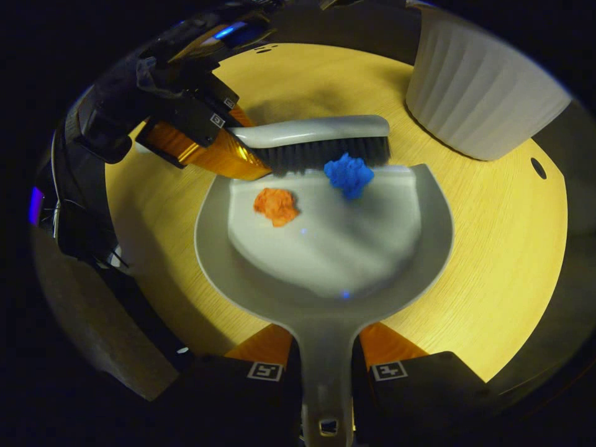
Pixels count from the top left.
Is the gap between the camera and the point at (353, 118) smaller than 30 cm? yes
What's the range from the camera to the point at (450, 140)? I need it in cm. 17.9
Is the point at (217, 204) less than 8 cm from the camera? no
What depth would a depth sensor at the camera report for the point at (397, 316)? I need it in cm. 15.7
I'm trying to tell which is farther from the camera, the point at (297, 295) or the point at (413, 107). point at (413, 107)
